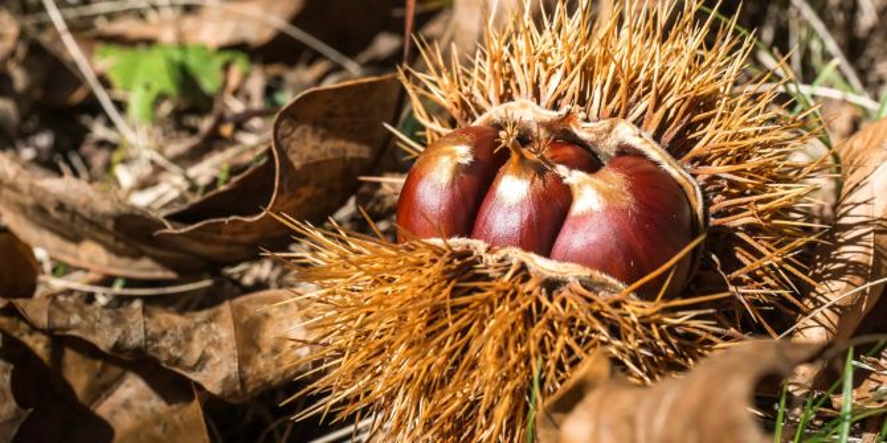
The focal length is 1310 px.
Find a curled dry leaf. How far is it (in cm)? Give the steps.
Position in the image: (189, 337)
Edge pixels: (20, 311), (303, 351)
Apparent span = √((303 − 20)² + (351 − 311)²) = 286 px
True span ≈ 6.3 cm
Depth = focal length × true span / apparent span = 1310 × 6.3 / 286 = 28.9 cm
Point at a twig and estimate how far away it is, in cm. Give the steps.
Position in the image: (127, 290)
Edge pixels: (40, 278), (209, 286)
Apparent span = √((209 − 40)² + (286 − 278)²) = 169 px
True span ≈ 4.3 cm
Depth = focal length × true span / apparent span = 1310 × 4.3 / 169 = 33.3 cm
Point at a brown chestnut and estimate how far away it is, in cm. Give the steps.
Position in the image: (628, 222)
Edge pixels: (573, 199), (690, 257)
Apparent span = √((690 − 573)² + (257 − 199)²) = 131 px
True span ≈ 2.4 cm
Depth = focal length × true span / apparent span = 1310 × 2.4 / 131 = 24.0 cm
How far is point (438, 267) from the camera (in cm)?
24.3
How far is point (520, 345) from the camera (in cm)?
23.8
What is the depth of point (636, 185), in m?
0.250
